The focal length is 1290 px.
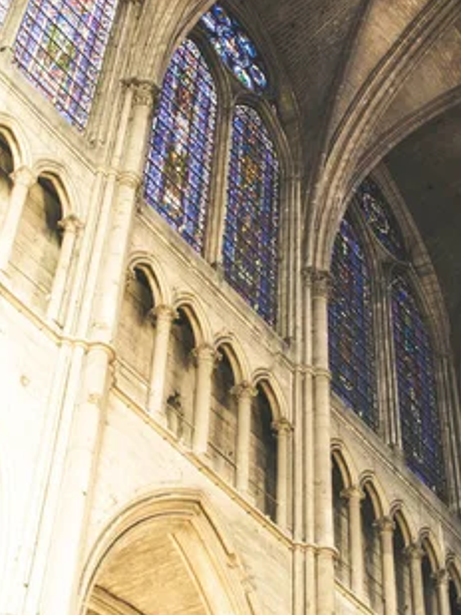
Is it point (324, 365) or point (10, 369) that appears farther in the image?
point (324, 365)

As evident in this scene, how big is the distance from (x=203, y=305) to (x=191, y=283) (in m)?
0.27

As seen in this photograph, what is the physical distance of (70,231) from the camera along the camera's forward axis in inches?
485

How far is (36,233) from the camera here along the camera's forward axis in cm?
1215

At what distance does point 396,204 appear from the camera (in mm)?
20135

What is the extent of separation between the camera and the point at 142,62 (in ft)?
47.6

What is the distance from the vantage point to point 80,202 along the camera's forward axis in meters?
12.6

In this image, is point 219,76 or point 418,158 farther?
point 418,158

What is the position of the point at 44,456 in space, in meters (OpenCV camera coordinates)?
(-1.47, 1.18, 10.30)

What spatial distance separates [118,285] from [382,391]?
20.1 feet

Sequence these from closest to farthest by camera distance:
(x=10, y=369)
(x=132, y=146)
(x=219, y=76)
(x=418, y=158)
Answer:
(x=10, y=369)
(x=132, y=146)
(x=219, y=76)
(x=418, y=158)

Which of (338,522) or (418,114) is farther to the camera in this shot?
(418,114)

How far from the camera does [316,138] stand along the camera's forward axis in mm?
17825

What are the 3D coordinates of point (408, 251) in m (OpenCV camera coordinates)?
(2.77, -0.87, 19.94)

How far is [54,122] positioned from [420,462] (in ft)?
24.1

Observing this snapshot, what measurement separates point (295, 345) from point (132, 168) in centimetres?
326

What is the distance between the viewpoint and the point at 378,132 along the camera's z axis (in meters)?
18.3

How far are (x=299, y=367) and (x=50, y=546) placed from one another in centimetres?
575

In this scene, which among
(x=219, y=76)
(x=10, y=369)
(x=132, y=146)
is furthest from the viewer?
(x=219, y=76)

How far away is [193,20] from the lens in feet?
51.0

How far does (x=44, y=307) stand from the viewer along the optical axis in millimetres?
11592

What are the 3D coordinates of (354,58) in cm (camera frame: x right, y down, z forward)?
(174, -348, 1798)

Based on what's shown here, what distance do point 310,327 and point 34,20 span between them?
4812mm
